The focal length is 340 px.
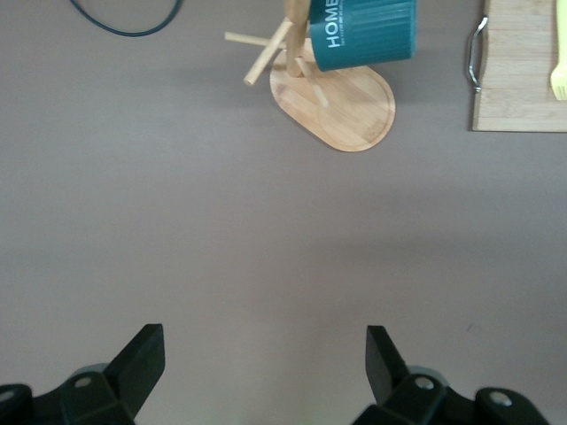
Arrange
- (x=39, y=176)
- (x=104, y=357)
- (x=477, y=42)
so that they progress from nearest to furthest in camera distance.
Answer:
1. (x=477, y=42)
2. (x=39, y=176)
3. (x=104, y=357)

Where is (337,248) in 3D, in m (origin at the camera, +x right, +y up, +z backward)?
(0.091, -0.058, -0.618)

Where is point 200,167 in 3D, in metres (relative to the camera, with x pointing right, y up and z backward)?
(-0.148, 0.084, -0.595)

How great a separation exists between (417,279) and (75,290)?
63.2 centimetres

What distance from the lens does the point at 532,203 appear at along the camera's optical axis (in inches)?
23.73

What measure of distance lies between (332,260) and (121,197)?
1.283 feet

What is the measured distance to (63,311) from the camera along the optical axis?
25.18 inches

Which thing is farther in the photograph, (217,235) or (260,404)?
(260,404)

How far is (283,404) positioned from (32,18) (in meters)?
0.811

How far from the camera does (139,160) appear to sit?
23.35 inches

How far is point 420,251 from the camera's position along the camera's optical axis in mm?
618

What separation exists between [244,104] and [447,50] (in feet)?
1.144

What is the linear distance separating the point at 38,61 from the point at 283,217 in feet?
1.590

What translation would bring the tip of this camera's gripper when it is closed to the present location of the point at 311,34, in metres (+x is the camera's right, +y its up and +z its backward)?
(0.035, 0.244, -0.176)

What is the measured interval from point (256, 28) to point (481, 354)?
2.351ft

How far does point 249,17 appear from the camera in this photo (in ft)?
1.822

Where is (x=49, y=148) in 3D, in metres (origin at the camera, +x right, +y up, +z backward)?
(-0.411, 0.118, -0.590)

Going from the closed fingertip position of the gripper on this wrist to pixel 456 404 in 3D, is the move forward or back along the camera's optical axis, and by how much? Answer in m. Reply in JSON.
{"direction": "back", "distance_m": 0.063}

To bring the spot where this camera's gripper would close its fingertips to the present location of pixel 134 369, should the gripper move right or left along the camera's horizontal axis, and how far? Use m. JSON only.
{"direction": "left", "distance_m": 0.045}

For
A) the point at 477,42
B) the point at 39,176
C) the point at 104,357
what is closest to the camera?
the point at 477,42

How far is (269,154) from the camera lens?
59.1 centimetres

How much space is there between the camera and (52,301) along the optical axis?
2.087 ft

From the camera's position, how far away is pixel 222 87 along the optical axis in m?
0.573

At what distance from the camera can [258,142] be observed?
1.928 ft

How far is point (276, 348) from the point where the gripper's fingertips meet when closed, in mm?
521

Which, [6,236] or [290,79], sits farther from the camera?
[6,236]

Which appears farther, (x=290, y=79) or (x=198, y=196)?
(x=198, y=196)
